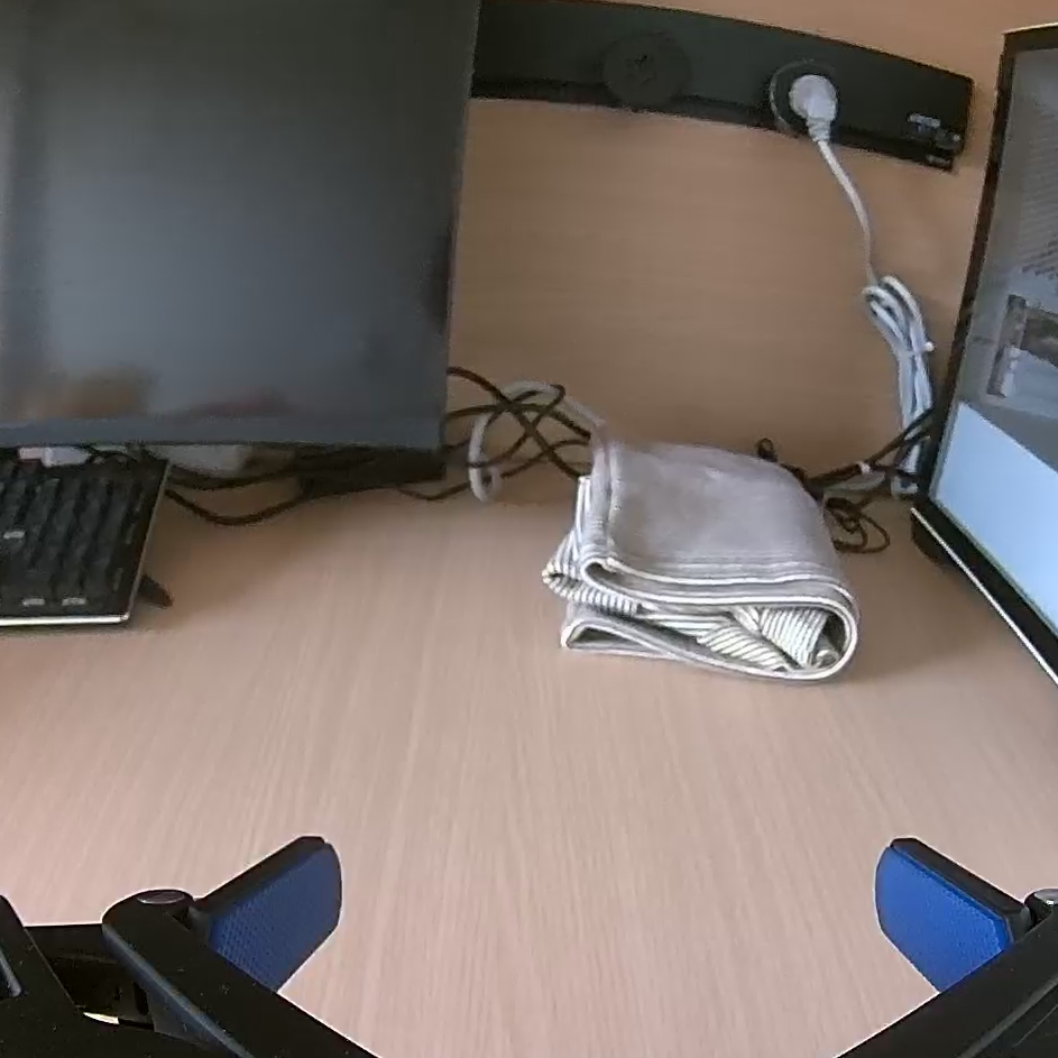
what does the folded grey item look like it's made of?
Soft fabric

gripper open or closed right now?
Open

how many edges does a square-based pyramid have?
A square-based pyramid has eight edges.

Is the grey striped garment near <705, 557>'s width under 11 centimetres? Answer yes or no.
no

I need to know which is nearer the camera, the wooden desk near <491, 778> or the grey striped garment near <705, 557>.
It's the wooden desk.

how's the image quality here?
It's evenly lit but a bit soft and grainy, with some wide-angle distortion.

